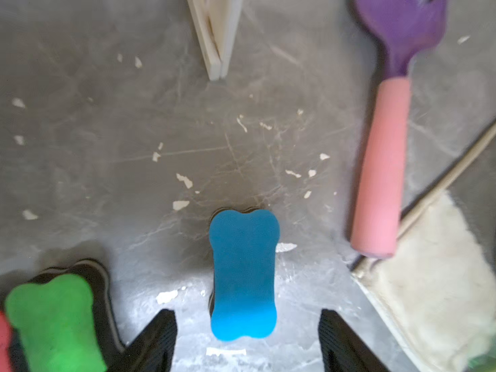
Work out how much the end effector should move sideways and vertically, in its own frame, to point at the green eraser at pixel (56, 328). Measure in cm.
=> Move the gripper 9.6 cm to the left and 2.0 cm down.
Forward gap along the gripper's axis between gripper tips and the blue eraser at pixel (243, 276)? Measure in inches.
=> 1.2 in in the pointing direction.
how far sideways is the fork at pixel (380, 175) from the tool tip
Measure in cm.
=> Looks like 8.5 cm to the right.
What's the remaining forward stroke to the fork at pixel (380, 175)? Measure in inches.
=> Still 2.7 in.
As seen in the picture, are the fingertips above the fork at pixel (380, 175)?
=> No.
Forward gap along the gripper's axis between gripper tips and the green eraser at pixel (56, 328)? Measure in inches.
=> I'd say 0.4 in.
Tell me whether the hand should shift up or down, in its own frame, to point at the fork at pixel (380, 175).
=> In the end effector's frame, the vertical direction toward the fork at pixel (380, 175) is up.
